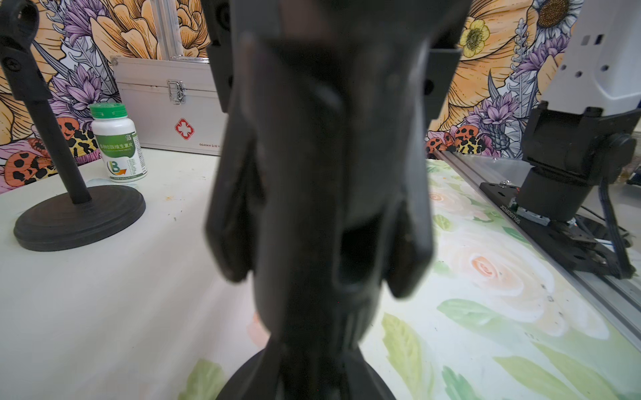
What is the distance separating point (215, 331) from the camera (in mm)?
173

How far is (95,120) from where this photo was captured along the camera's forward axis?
0.328 m

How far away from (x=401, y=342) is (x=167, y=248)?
24.5cm

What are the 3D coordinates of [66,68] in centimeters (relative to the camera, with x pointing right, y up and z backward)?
(-44.6, 21.3, -40.4)

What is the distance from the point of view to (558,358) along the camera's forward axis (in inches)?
6.67

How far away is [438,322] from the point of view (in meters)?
0.189

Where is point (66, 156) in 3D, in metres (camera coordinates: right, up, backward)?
(-0.273, 0.039, -0.247)

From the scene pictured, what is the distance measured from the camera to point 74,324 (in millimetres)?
172

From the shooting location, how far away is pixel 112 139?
334 mm

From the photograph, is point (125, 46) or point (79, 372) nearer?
point (79, 372)

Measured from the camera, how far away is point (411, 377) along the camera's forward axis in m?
0.154

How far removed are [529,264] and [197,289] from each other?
1.167 ft

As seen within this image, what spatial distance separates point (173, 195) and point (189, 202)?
0.119 ft

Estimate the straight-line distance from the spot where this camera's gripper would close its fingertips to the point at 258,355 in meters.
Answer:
0.092

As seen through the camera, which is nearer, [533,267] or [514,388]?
[514,388]

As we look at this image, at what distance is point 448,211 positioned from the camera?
1.136 ft

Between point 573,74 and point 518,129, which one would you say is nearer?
point 573,74

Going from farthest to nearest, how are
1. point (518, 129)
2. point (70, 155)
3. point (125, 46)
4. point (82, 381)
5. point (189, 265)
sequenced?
point (518, 129) → point (125, 46) → point (70, 155) → point (189, 265) → point (82, 381)

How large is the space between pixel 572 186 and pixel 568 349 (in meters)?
0.205

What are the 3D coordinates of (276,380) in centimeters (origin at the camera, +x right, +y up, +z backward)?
(-1.0, -4.8, -6.2)

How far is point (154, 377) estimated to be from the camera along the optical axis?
146 millimetres

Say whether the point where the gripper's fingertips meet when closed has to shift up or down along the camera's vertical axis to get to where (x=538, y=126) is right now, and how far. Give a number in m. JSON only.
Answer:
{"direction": "up", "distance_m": 0.135}

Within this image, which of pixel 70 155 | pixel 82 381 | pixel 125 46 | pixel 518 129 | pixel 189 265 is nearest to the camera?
pixel 82 381

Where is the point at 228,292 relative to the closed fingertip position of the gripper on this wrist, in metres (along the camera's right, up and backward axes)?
(-0.077, -0.033, -0.108)

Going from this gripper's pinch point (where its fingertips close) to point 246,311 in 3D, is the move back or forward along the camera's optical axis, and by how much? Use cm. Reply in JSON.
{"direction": "forward", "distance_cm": 9.3}

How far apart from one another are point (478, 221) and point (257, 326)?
33.0 cm

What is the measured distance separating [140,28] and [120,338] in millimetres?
656
